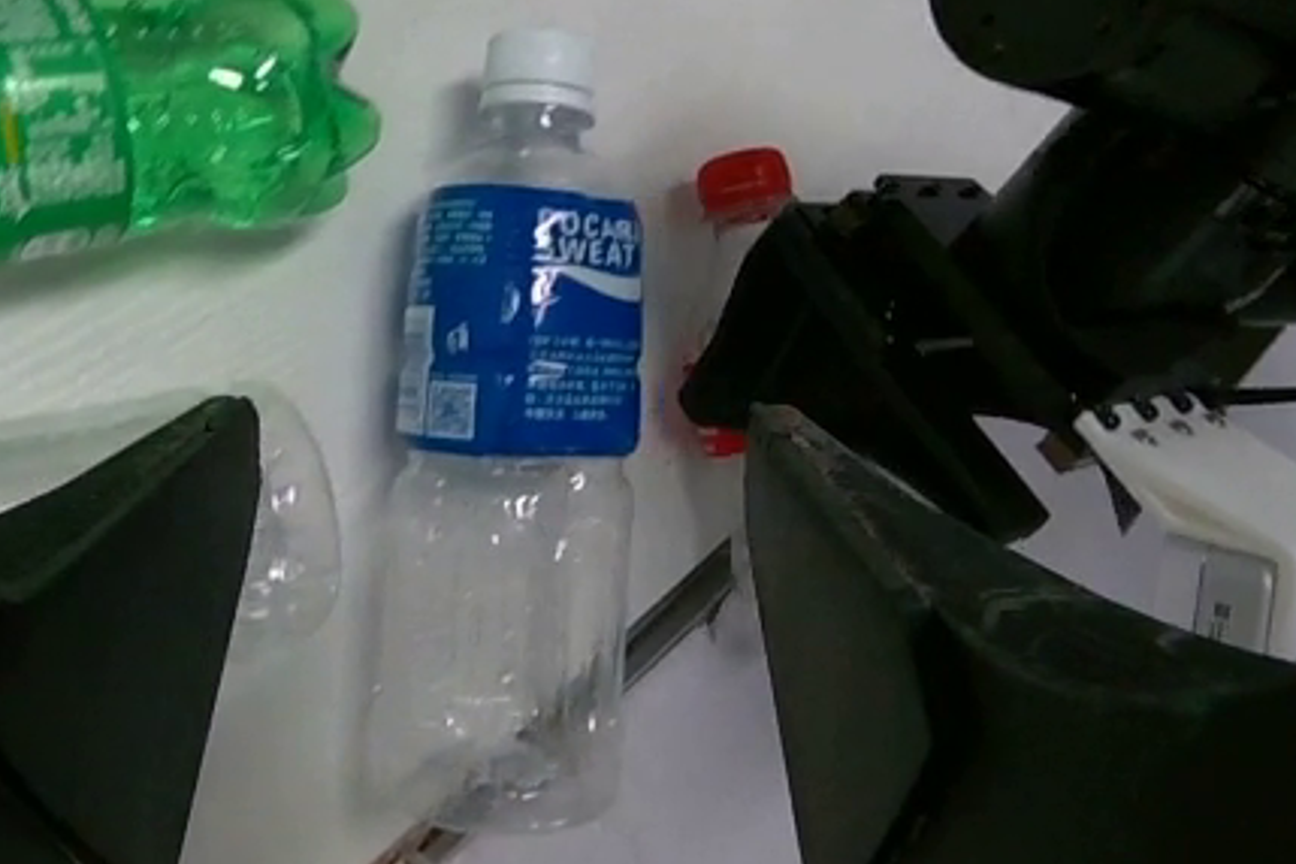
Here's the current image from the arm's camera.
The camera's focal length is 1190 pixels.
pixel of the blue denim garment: Not visible
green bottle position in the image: <19, 119>
